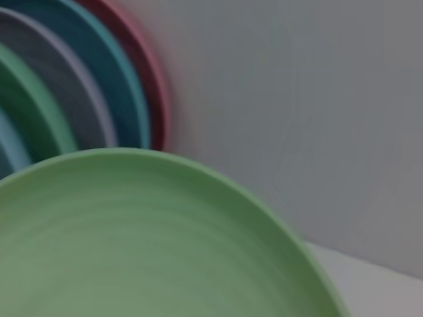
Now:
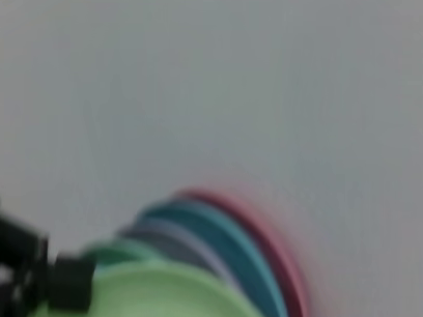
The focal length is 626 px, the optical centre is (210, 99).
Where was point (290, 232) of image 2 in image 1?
[158, 59]
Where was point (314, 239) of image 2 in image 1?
[183, 70]
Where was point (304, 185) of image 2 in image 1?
[180, 10]
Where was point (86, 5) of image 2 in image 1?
out of view
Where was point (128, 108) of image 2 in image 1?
out of view
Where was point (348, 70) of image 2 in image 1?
out of view
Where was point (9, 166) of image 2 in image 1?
out of view
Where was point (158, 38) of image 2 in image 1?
out of view
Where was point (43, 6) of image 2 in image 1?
out of view
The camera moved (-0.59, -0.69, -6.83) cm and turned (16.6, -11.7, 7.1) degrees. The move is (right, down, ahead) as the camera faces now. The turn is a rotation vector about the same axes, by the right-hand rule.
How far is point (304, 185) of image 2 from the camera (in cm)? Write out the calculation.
Match in image 1: (180, 10)
Lens distortion: small
Without the rotation = (180, 10) rotated by (-16.6, 11.7, -7.1) degrees = (310, 189)
Shift in x = 310 − 304 = 6 px, too small to triangulate
Depth ≈ 51.1 cm
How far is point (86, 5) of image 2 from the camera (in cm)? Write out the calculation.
Match in image 1: out of view, so can't triangulate
Depth ≈ 57.7 cm
